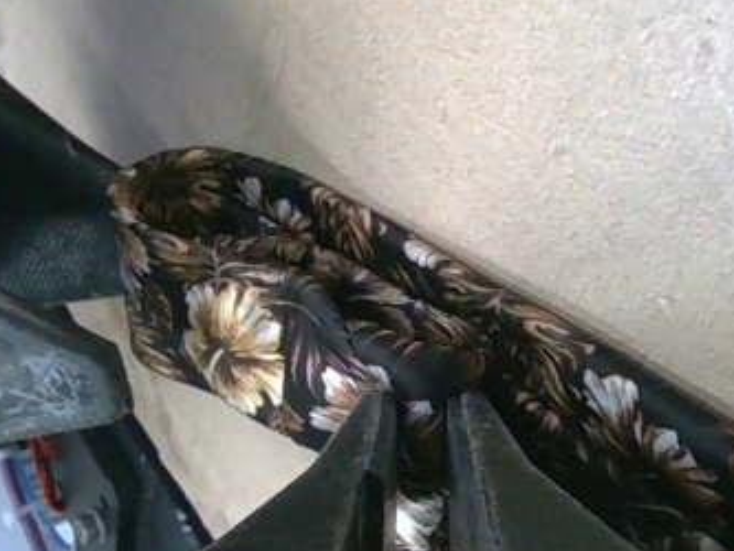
If I'm looking through this camera, how far away is the spot at pixel [175, 444] in centimetres? -> 29.6 centimeters
The spot at pixel [655, 69] vs the spot at pixel [360, 135]: is the first one farther from the camera? -> No
Not the pixel distance, the real one: how far is the spot at pixel [175, 444] from the spot at pixel [360, 135] in centimetres? -> 15.9 centimeters
Is the gap between the camera and the spot at pixel [580, 479] smaller than 22 centimeters? -> Yes
Please give distance of the spot at pixel [51, 14] from the spot at pixel [655, 69]. (Unit: centimetres) -> 21.1 centimeters
What depth does the camera see the spot at pixel [589, 3] at in centimetres? -> 11.9 centimeters
Do you think the spot at pixel [51, 14] or the spot at pixel [567, 84] is closer to the camera? -> The spot at pixel [567, 84]
how far is the spot at pixel [580, 479] from the spot at pixel [589, 3] in real life
(Unit: centimetres) -> 6.3 centimeters
